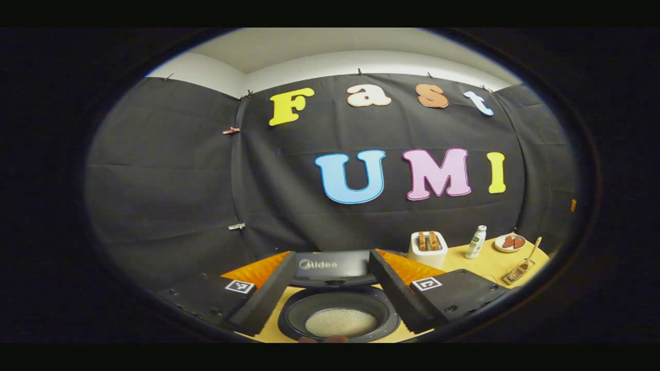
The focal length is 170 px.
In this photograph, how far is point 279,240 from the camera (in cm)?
90.0

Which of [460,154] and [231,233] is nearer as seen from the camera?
[460,154]

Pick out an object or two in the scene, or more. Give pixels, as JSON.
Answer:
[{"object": "dark inner pot", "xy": [340, 315]}]

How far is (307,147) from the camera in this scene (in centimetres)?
82.1

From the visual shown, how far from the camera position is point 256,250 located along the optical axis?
0.935m

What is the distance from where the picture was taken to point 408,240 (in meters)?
0.742

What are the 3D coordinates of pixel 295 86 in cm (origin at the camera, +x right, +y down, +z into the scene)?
(-21.7, -70.8, 81.5)

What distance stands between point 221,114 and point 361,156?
893 mm

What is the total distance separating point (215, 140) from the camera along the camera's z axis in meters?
0.747

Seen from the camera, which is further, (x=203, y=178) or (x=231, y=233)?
(x=231, y=233)

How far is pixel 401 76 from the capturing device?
0.672 m

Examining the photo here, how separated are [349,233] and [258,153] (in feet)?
2.363

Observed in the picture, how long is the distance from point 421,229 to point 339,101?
0.870 metres

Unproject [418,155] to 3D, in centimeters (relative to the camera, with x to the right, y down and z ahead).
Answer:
(42.9, -18.0, 70.0)

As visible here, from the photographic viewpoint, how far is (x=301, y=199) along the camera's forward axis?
0.849 metres

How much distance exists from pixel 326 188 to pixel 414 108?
0.671 m

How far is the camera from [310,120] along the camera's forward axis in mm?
808
